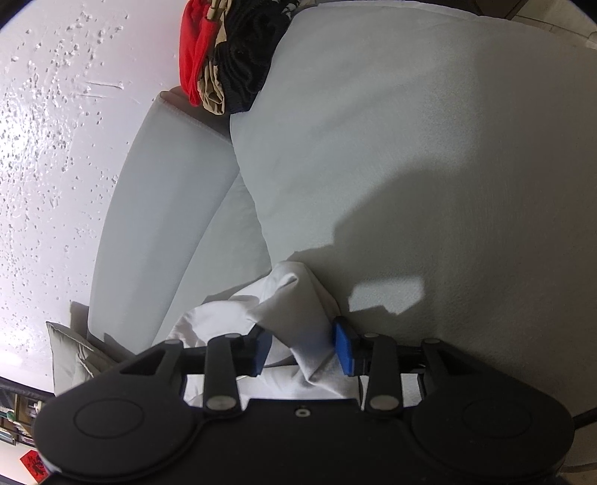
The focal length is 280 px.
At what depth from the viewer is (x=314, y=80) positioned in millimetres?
202

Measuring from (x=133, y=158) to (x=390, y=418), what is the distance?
0.64 meters

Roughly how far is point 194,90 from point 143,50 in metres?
0.28

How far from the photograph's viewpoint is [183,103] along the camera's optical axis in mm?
469

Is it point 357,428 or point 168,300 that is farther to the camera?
point 168,300

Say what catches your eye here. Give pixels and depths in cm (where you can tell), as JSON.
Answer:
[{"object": "pale cushion", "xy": [67, 351]}, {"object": "garment", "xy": [295, 299], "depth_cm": 14.0}]

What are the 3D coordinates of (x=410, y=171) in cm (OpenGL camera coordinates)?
(5.3, 4.5, -12.9)

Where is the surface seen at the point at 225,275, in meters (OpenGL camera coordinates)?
(-0.126, -0.024, -0.418)

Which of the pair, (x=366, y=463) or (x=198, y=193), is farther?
(x=198, y=193)

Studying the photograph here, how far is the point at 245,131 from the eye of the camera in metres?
0.36

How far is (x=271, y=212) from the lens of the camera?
10.66 inches

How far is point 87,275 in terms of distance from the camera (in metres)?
0.74

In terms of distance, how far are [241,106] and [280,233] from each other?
23.8cm

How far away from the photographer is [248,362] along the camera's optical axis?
0.314 feet

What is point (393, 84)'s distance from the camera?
0.14 m

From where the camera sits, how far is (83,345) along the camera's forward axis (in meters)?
0.74

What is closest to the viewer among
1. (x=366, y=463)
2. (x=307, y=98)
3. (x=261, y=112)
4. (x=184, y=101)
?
(x=366, y=463)

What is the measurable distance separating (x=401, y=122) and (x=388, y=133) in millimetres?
11
